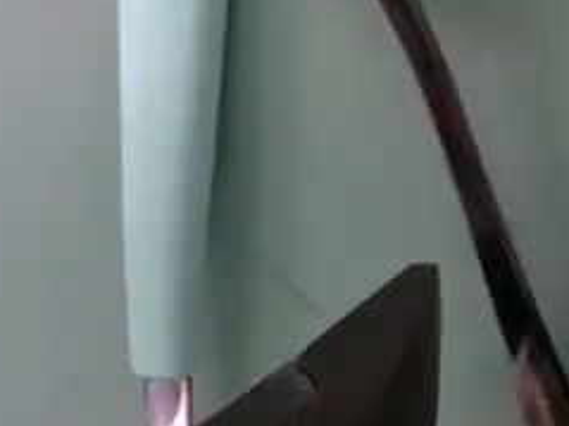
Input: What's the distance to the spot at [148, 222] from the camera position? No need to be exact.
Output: 0.13 m
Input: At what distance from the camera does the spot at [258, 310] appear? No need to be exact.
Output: 0.13 m
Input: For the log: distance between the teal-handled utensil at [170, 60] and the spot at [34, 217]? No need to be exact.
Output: 0.04 m
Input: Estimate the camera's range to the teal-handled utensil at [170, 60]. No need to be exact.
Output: 0.12 m
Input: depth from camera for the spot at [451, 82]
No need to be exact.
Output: 0.11 m
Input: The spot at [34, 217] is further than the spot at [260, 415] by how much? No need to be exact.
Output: 0.08 m
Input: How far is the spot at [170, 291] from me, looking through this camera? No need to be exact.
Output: 0.13 m
